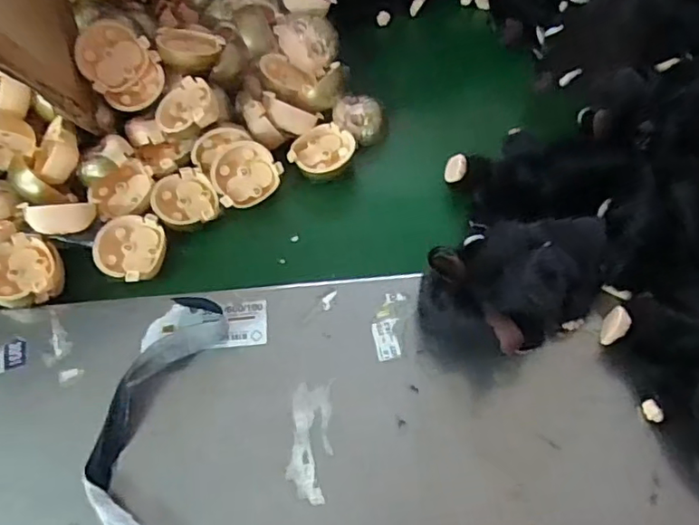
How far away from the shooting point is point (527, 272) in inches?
13.21

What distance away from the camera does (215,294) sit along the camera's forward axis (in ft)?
1.25

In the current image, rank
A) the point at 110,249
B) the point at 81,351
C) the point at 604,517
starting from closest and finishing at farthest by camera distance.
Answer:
the point at 604,517 < the point at 81,351 < the point at 110,249

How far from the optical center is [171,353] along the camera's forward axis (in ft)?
1.16

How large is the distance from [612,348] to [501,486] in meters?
0.11

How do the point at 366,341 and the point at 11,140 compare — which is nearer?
the point at 366,341

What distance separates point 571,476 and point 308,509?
0.485 ft

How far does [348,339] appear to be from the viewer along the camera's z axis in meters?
0.36

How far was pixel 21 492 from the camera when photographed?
32.2cm

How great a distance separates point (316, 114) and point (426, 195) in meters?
0.11

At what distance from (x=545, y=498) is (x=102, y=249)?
0.33 m

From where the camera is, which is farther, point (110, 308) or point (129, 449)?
point (110, 308)

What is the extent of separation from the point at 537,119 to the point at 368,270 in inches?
7.87

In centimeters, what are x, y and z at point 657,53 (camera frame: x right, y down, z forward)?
(22.1, -14.9, 41.3)

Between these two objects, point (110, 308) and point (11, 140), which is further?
point (11, 140)

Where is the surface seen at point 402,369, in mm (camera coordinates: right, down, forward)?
(33, 66, 354)

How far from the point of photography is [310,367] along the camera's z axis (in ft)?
1.16

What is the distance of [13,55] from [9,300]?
0.15 m

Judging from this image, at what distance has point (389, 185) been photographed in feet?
1.49

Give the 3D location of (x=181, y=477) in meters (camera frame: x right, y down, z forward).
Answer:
(-0.095, 0.121, 0.325)

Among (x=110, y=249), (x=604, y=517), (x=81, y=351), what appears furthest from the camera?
(x=110, y=249)

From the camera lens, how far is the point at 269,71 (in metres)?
0.47

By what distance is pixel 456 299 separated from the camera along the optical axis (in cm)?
32.3
